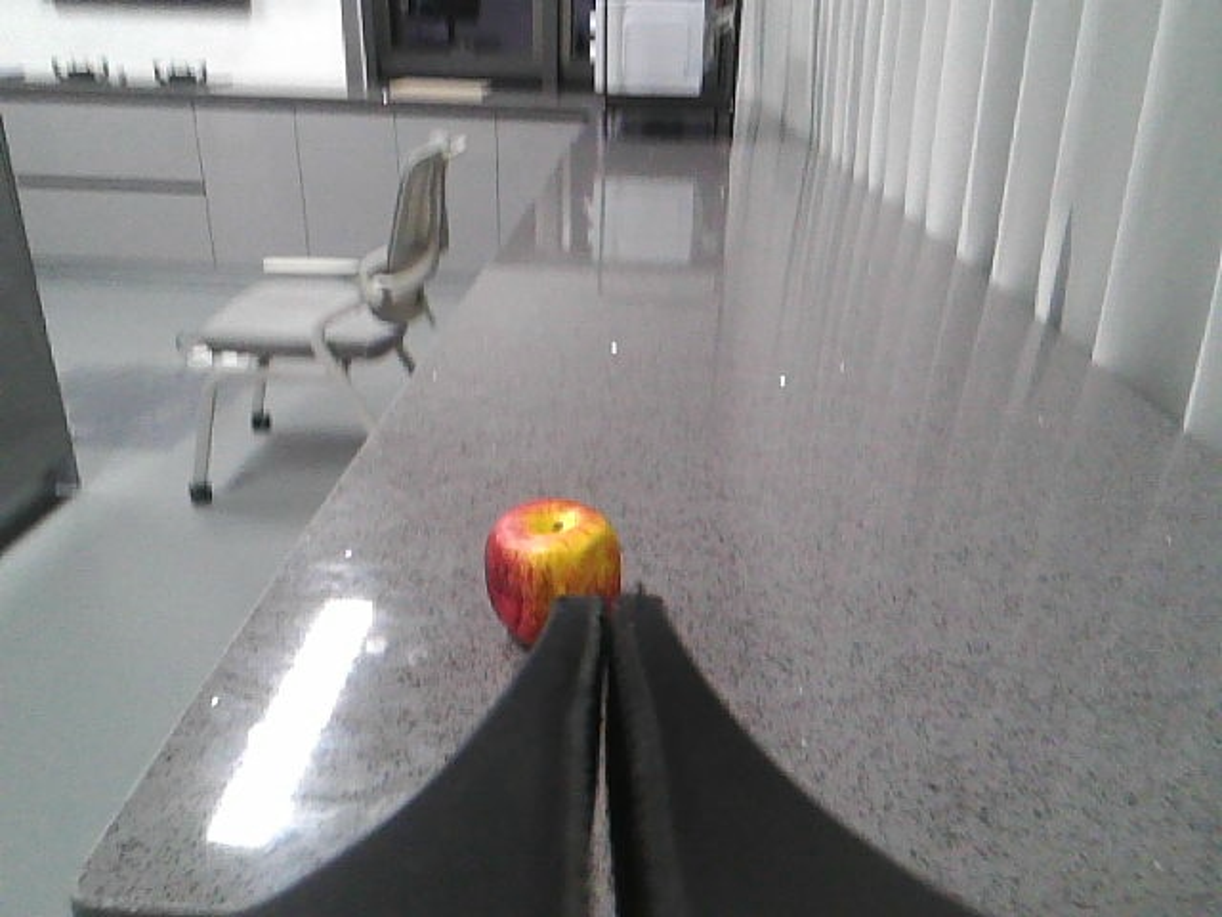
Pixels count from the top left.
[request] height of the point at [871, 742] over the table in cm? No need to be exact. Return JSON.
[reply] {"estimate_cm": 0}
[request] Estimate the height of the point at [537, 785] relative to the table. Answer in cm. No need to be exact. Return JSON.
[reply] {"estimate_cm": 24}
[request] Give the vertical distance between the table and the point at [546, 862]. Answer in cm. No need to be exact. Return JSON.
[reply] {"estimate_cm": 25}
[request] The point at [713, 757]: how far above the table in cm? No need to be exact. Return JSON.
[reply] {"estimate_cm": 24}
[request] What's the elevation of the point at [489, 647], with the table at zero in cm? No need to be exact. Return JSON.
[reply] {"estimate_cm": 0}
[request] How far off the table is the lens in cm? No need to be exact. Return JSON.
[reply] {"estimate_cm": 30}
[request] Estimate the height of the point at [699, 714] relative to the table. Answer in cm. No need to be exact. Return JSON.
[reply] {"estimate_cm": 24}
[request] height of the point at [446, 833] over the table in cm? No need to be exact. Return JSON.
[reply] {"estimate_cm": 24}
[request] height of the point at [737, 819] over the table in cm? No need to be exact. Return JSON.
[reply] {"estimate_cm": 24}
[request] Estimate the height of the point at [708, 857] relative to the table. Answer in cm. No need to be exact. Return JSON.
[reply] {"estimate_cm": 24}
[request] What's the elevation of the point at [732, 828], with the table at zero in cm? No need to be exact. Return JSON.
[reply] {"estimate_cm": 24}
